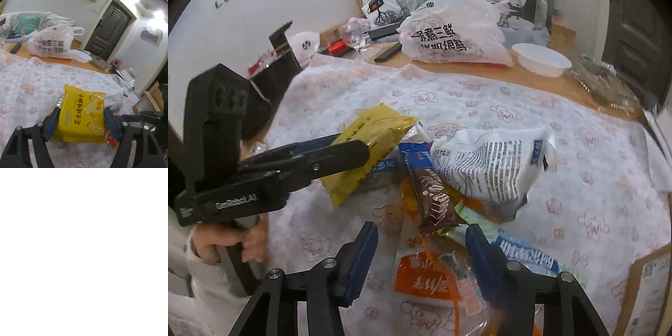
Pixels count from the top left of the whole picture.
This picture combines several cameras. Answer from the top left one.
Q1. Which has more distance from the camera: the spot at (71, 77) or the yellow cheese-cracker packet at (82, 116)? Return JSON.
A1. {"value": "spot at (71, 77)"}

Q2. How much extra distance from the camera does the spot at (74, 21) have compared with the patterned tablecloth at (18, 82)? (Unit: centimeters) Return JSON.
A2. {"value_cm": 99.8}

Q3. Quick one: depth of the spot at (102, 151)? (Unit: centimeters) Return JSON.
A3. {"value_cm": 12.3}

